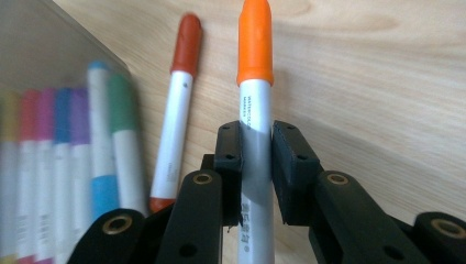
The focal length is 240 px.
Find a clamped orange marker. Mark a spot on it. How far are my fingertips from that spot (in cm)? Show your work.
Where the fingertips would meet: at (251, 145), depth: about 11.2 cm
Clamped orange marker: at (255, 83), depth: about 10.3 cm
Forward = object depth - fingertip depth = 10.3 - 11.2 = -0.9 cm
Right of the fingertips: about 0.1 cm
Down from the fingertips: about -2.7 cm
Straight-line distance = sqrt(forward^2 + right^2 + down^2) = sqrt((-0.9)^2 + 0.1^2 + (-2.7)^2) = 2.8 cm
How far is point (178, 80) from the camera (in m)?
0.156
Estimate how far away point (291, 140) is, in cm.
8.5
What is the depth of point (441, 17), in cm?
12.8
